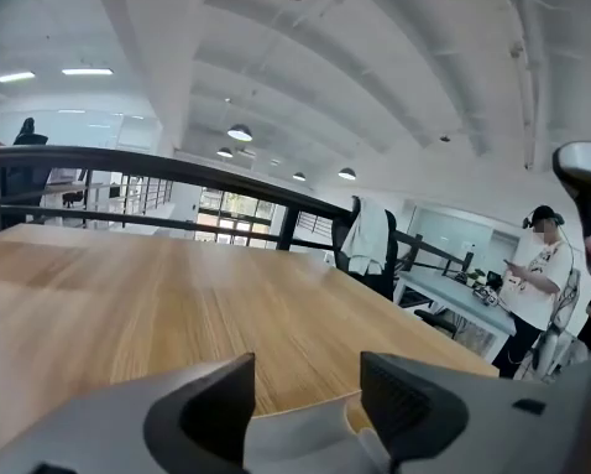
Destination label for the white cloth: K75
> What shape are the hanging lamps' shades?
Round domes
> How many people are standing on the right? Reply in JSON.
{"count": 1}
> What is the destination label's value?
K75
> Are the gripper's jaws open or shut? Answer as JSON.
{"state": "open"}
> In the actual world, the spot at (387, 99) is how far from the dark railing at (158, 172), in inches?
Around 167.8 inches.
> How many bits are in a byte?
Eight bits
